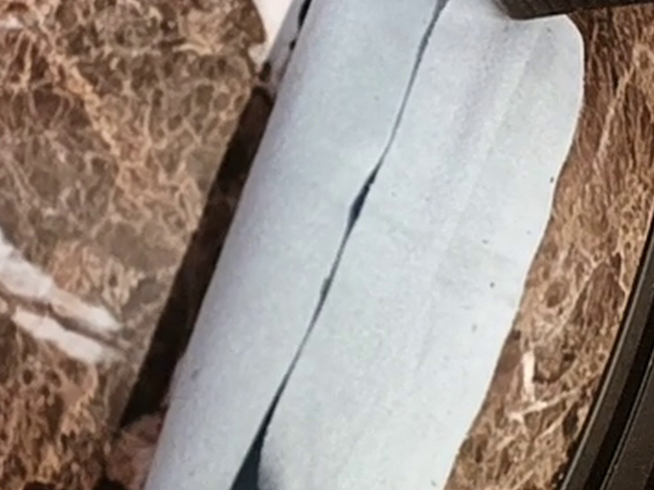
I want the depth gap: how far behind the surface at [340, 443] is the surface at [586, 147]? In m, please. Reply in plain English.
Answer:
Estimated 0.030 meters.
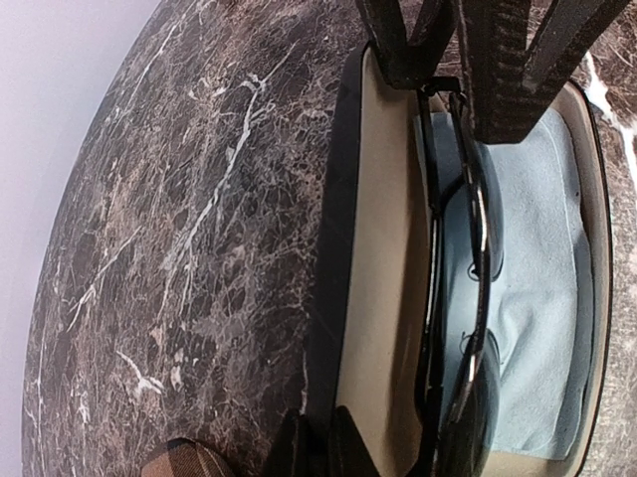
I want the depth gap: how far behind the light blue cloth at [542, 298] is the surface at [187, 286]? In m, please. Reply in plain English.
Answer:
Estimated 0.116 meters.
